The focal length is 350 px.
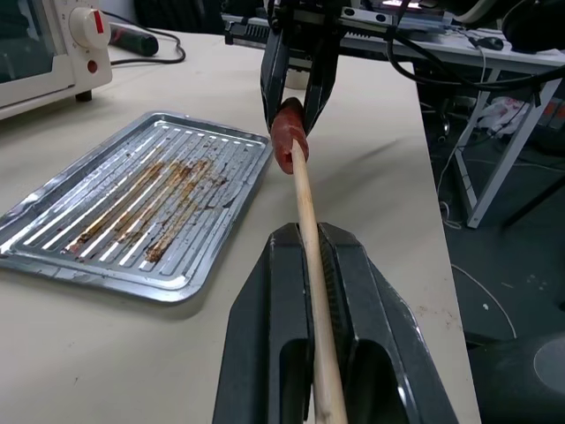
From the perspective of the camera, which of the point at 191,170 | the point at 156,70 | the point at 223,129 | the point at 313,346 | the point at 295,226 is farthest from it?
the point at 156,70

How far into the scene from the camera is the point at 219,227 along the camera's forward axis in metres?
0.231

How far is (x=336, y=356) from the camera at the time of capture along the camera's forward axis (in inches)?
2.57

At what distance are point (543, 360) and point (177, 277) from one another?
1.145ft

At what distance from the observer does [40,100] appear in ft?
1.058

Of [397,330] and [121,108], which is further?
[121,108]

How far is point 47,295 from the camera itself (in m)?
0.179

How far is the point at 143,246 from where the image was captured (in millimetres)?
215

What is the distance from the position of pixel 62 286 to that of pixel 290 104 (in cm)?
17.2

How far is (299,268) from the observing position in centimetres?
7.2

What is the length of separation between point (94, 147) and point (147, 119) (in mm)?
64

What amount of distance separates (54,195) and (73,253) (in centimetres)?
6.9

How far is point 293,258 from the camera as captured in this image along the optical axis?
0.075 m

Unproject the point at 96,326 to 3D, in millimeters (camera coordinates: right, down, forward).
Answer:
(-90, 55, 167)

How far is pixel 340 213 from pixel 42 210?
209 millimetres

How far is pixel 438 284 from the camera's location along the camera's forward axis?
0.705ft

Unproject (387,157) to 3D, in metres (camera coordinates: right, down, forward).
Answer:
(0.111, -0.059, 0.357)

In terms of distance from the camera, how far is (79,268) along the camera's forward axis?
0.631 ft

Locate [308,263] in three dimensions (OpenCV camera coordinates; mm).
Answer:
(7, 12, 82)

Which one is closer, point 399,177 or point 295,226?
point 295,226

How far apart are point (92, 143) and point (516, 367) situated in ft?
1.521

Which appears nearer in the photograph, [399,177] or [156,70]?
[399,177]

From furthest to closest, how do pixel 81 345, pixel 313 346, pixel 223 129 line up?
pixel 223 129 > pixel 81 345 > pixel 313 346
